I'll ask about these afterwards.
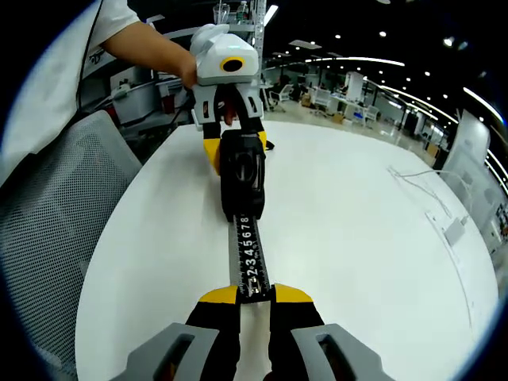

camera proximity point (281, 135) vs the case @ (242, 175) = the case @ (242, 175)
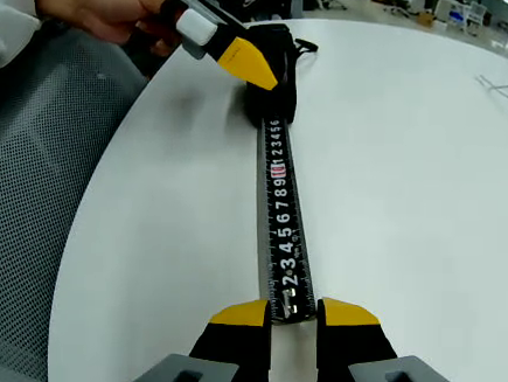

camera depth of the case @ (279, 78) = 19.9 cm
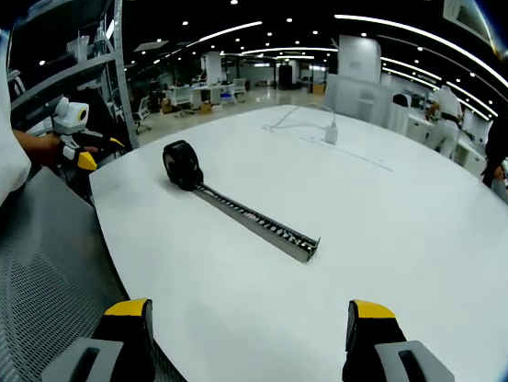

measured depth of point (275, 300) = 17.0 cm
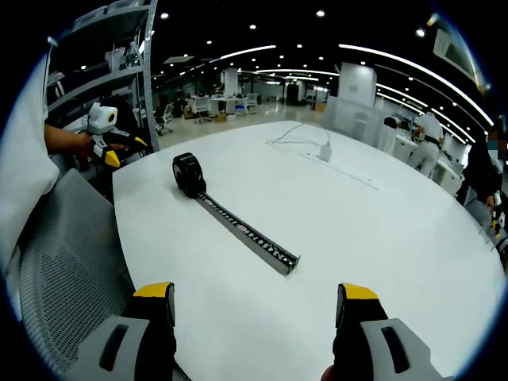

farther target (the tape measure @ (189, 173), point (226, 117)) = point (226, 117)
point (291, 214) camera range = 29.7 cm
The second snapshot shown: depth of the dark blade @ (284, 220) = 15.2 cm
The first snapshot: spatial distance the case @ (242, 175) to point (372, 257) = 17.5 cm
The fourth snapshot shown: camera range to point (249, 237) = 25.2 cm
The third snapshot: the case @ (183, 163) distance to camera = 33.0 cm
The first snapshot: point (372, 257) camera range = 15.3 cm
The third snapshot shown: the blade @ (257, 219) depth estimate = 26.3 cm
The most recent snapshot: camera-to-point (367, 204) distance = 32.6 cm
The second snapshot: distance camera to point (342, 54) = 33.1 cm
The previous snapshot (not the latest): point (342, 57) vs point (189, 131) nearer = point (189, 131)
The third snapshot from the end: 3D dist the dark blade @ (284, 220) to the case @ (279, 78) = 12.5 cm
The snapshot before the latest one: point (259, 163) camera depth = 39.8 cm
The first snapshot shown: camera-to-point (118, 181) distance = 24.2 cm
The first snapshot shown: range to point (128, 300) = 10.8 cm
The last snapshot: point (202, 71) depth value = 413.9 cm
